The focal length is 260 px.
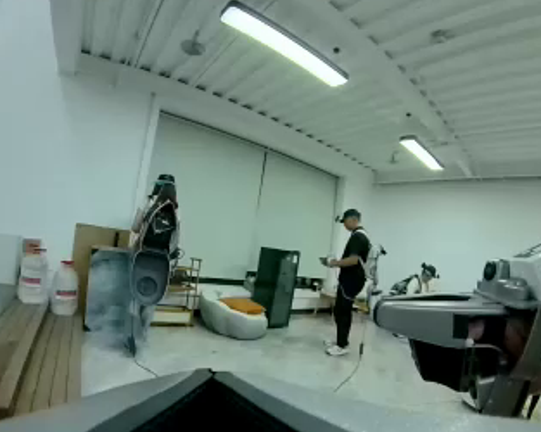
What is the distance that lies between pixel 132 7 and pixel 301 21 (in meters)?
1.43

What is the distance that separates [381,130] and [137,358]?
4.05 m

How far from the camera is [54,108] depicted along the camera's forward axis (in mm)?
2173

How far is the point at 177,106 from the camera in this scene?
3.03 metres

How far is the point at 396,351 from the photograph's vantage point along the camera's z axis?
126.25 inches

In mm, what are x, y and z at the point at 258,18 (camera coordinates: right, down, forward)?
(-29, -1351, 1602)

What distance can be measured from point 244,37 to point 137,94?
4.852 feet

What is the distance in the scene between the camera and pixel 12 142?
6.255ft

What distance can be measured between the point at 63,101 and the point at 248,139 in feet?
8.14

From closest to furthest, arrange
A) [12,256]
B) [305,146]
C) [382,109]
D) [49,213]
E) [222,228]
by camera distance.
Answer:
[12,256], [49,213], [382,109], [222,228], [305,146]

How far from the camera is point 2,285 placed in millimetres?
1637

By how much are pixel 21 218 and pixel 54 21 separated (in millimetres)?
1947

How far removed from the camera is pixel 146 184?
2840 mm

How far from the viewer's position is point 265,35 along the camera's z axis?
175.5cm

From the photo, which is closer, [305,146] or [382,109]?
[382,109]

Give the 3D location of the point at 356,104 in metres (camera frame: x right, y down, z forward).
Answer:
(1.077, -1.358, 3.152)

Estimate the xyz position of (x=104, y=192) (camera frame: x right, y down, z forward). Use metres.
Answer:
(-1.820, -0.298, 2.549)

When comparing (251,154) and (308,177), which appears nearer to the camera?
(251,154)

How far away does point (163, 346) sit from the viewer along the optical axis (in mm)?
2083

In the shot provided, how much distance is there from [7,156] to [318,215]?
15.433ft

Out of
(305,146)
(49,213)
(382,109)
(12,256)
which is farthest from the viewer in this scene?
(305,146)

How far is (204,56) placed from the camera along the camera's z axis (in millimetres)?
2499
